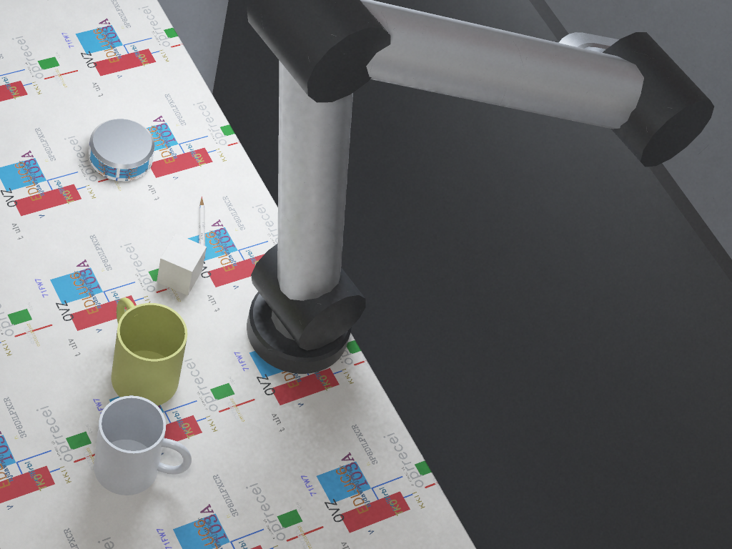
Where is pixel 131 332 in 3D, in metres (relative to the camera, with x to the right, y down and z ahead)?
(-0.283, 0.070, 2.146)

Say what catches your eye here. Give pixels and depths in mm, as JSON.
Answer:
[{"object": "block", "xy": [181, 264], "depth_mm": 2217}, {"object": "can", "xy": [121, 149], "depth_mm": 2328}]

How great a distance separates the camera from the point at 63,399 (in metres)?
2.134

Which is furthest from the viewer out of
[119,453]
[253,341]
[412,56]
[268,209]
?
[268,209]

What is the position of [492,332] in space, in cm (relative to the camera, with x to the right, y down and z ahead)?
(18.8, 8.7, 265.8)

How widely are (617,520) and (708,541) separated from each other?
0.213m

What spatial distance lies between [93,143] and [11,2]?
300 millimetres

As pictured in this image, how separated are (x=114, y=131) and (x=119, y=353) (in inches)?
14.99

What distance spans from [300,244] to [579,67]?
39.2 centimetres

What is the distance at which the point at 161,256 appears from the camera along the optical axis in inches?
87.37

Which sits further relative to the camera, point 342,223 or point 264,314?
point 264,314

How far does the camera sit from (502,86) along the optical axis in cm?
180.2

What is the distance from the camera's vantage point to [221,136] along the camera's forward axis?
7.933 feet

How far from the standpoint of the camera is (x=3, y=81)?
7.888ft

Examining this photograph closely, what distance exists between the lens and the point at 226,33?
3245 mm

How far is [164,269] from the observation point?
223.1 cm

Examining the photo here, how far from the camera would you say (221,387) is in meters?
2.185

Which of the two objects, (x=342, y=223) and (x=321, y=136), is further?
(x=342, y=223)
